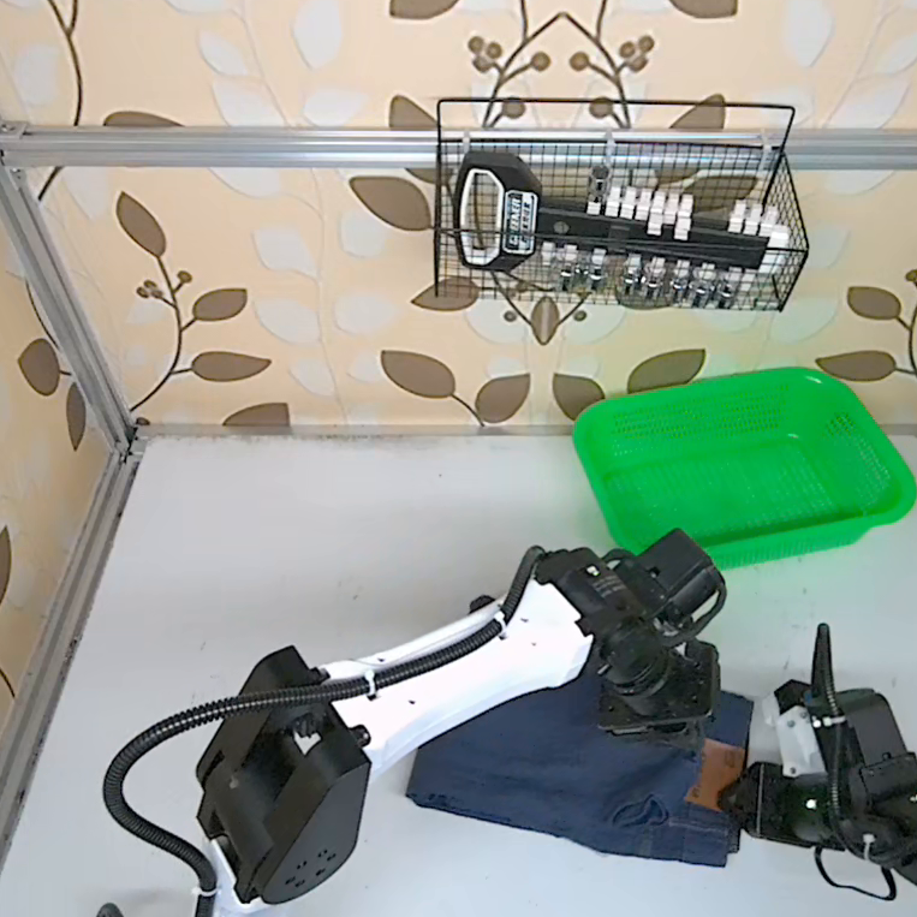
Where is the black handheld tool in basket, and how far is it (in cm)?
(501, 220), 86.7 cm
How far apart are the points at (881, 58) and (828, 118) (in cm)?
7.0
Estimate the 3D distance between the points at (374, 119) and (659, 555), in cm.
57.5
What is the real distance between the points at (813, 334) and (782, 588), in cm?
33.8
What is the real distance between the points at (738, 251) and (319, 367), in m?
0.580
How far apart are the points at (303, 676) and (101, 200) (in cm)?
74.4
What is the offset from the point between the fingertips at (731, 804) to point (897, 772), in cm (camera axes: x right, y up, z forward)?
7.8, 8.7, -19.2
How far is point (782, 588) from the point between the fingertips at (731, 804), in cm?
28.8
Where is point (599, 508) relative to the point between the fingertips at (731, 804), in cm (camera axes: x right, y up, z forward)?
-11.5, 30.0, 14.8
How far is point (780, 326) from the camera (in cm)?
114.0
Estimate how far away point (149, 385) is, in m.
1.215
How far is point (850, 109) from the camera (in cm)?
91.7
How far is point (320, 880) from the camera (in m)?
0.532
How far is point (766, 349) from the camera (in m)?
1.165
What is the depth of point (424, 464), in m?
1.211
